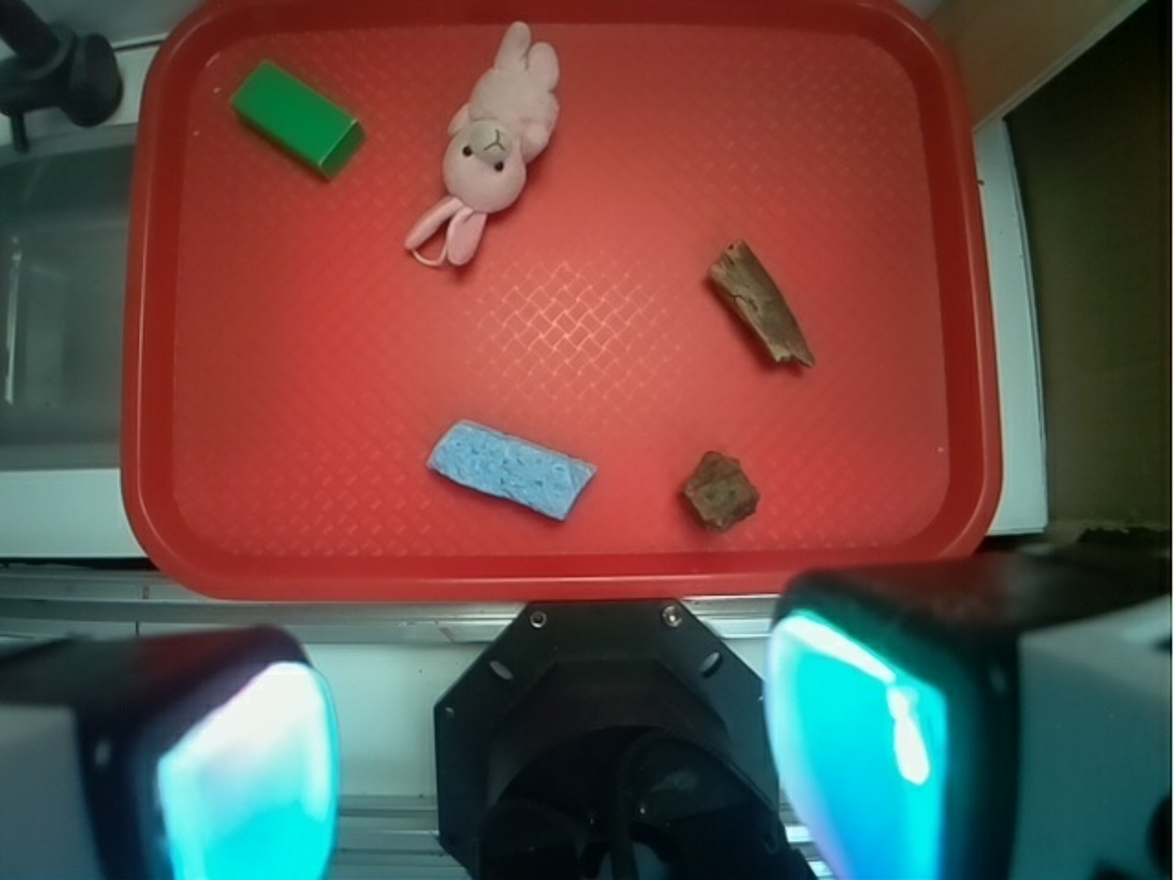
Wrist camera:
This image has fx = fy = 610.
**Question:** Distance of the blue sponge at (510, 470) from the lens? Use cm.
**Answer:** That's 27.0 cm.

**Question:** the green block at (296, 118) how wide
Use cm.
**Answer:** Around 3.1 cm, I'd say.

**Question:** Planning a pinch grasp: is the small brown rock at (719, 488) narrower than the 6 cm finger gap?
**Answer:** Yep

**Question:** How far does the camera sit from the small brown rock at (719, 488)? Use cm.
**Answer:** Depth: 27.0 cm.

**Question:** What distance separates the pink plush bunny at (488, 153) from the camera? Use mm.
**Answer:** It's roughly 262 mm from the lens.

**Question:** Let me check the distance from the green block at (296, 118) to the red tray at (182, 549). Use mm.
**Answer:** About 206 mm apart.

